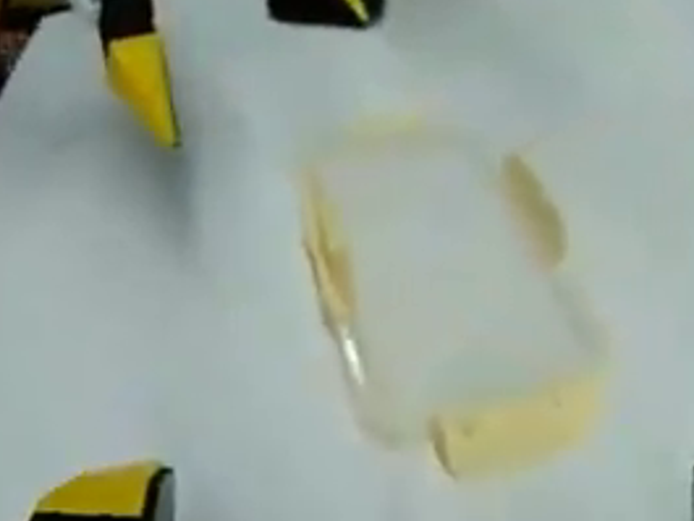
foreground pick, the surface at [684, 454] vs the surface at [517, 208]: The surface at [684, 454].
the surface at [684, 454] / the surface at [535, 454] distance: 6.6 cm.
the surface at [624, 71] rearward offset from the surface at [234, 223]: 11.8 cm.
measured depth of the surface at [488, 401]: 20.9 cm.
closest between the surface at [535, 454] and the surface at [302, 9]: The surface at [535, 454].
